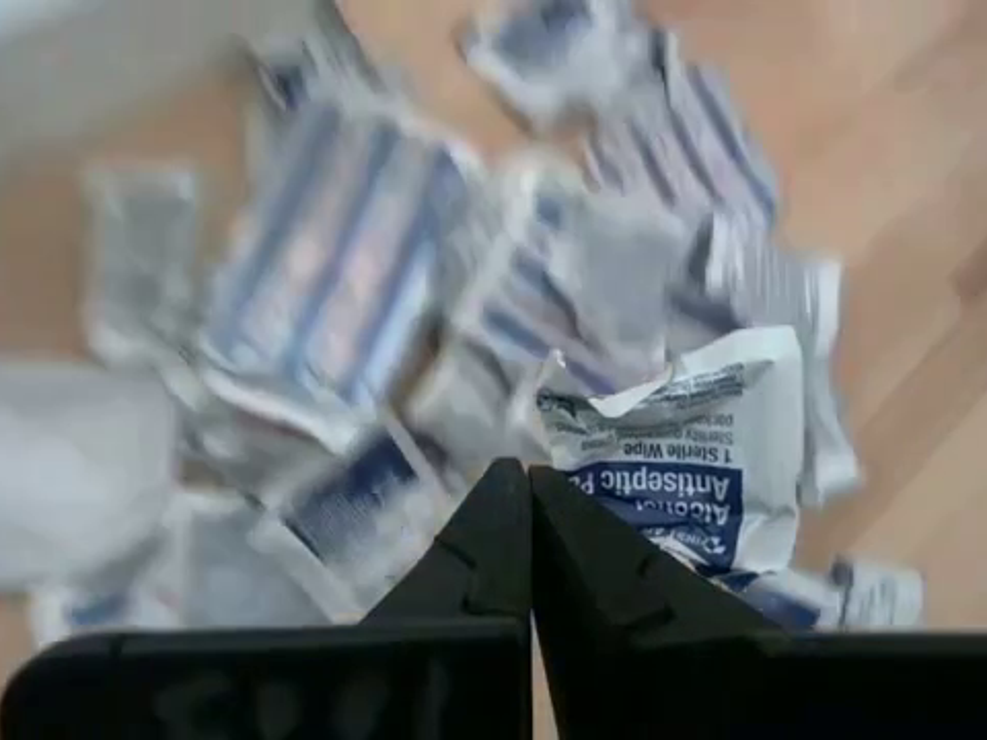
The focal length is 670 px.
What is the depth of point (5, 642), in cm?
16.7
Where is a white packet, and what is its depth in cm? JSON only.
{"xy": [679, 449], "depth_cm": 20.5}
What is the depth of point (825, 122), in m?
0.252
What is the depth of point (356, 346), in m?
0.178
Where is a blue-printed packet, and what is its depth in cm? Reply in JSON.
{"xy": [323, 297], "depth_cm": 18.0}
